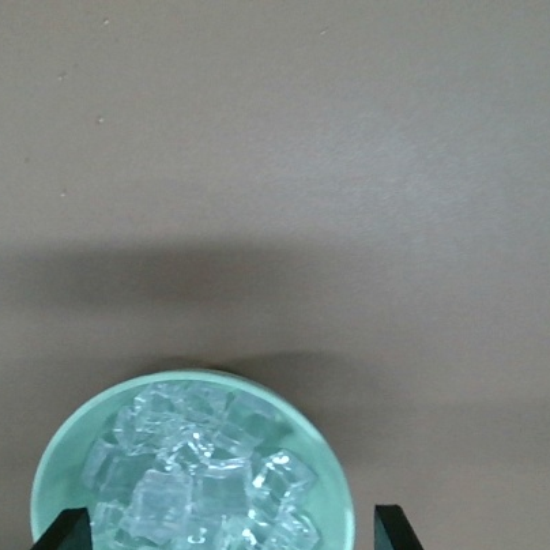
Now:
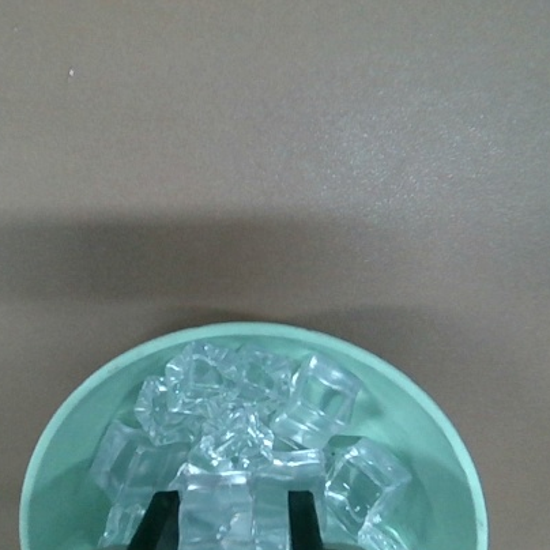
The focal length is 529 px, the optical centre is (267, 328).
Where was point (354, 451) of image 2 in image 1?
[273, 459]
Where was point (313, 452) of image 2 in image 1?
[242, 459]
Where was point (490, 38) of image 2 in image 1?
[363, 162]
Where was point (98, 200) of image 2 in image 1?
[86, 277]
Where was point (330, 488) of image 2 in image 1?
[255, 485]
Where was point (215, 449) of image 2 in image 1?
[168, 458]
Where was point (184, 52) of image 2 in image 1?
[146, 173]
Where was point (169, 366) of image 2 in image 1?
[136, 399]
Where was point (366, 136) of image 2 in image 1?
[278, 230]
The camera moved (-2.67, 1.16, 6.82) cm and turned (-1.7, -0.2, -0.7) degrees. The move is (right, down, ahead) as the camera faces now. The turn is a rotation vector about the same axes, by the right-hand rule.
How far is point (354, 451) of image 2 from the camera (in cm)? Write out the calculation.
In image 1: (273, 459)
Lens distortion: small
With the camera's turn undone = (273, 459) rotated by (1.7, 0.2, 0.7) degrees = (273, 443)
Disparity in x = 273 - 354 = -81 px
Pixels from centre = 273 - 267 = 6 px
Depth = (focal length * move right - pixels from centre * move ahead) / disparity = (529 * (-2.67) - 6 * 6.82) / (-81) = (-1412.43 - 40.92) / (-81) = -1453.35 / (-81) = 17.9 cm
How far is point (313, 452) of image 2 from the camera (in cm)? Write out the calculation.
In image 1: (242, 459)
Lens distortion: small
With the camera's turn undone = (242, 459) rotated by (1.7, 0.2, 0.7) degrees = (243, 442)
Disparity in x = 243 - 313 = -70 px
Pixels from centre = 243 - 267 = -24 px
Depth = (focal length * move right - pixels from centre * move ahead) / disparity = (529 * (-2.67) - (-24) * 6.82) / (-70) = (-1412.43 - (-163.68)) / (-70) = -1248.75 / (-70) = 17.8 cm
